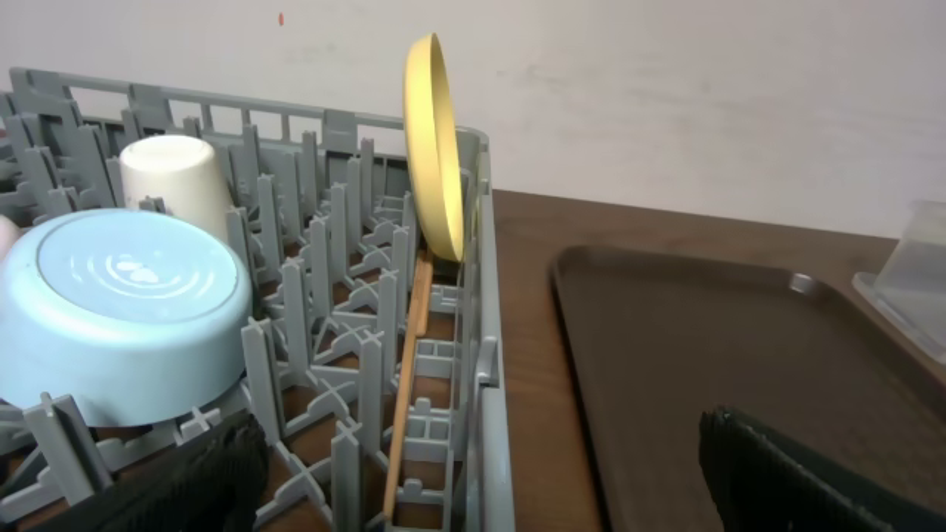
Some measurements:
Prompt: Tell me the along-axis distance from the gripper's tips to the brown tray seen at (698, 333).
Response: Roughly 10.9 inches ahead of the tips.

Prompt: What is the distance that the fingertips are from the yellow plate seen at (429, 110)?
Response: About 10.3 inches from the yellow plate.

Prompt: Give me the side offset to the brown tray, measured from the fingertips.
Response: Looks like 7.6 inches right.

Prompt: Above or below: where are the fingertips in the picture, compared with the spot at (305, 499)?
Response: The fingertips appear above the spot at (305, 499) in the picture.

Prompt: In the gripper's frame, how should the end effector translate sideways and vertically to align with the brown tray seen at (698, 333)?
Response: To line the gripper up with the brown tray seen at (698, 333) in its own frame, it should move 7.6 inches right and 6.4 inches down.

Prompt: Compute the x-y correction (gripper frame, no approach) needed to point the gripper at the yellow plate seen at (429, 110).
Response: The gripper should go 1.2 inches left and 1.0 inches up.

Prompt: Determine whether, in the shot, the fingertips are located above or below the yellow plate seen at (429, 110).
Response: The fingertips appear below the yellow plate seen at (429, 110) in the shot.

